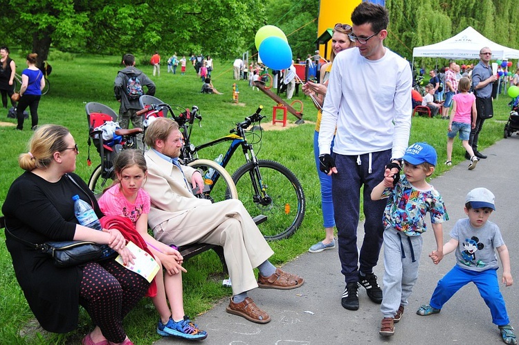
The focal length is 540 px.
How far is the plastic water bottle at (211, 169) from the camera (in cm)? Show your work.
Opposite edges: (222, 153), (209, 177)
True size ~ 28.1 cm
Size in the image = sqrt((222 - 209)**2 + (177 - 153)**2) = 27 px
Distance from the camera = focal length * true size / size in the image = 540 * 28.1 / 27 = 562.0 cm
